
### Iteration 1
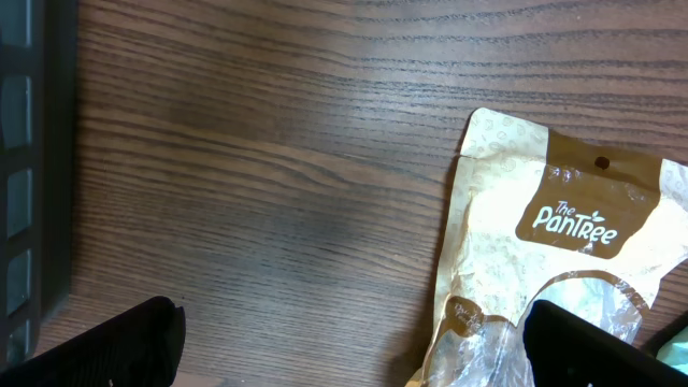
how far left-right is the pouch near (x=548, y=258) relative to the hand Right by 118 mm.

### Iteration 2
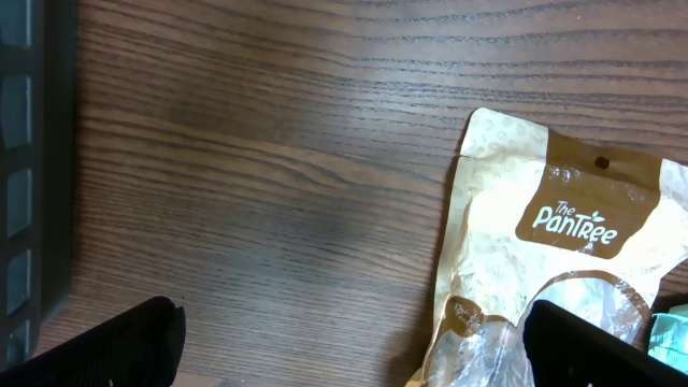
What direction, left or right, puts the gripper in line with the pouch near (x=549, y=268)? Right.
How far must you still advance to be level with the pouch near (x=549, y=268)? About 92 mm.
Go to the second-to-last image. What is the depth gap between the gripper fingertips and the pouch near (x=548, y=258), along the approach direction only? About 93 mm.
